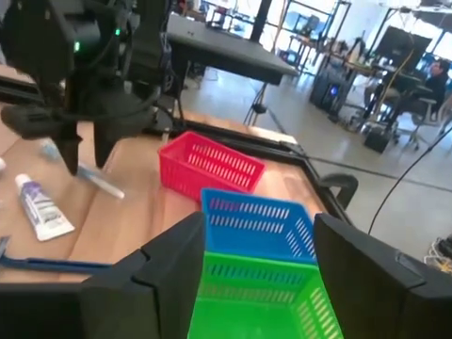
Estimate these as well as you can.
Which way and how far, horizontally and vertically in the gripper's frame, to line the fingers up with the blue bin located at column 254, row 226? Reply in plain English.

Shift 14 millimetres to the right and 174 millimetres down.

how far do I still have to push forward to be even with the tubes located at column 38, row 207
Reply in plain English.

The tubes are 209 millimetres ahead.

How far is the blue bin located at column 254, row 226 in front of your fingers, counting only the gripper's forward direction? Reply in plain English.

290 millimetres from the fingertips.

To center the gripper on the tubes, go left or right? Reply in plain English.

Should be left.

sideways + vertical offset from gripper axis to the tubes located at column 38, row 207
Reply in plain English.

To line the gripper up with the tubes located at column 38, row 207 in its own frame, it should move 236 millimetres to the left and 102 millimetres down.

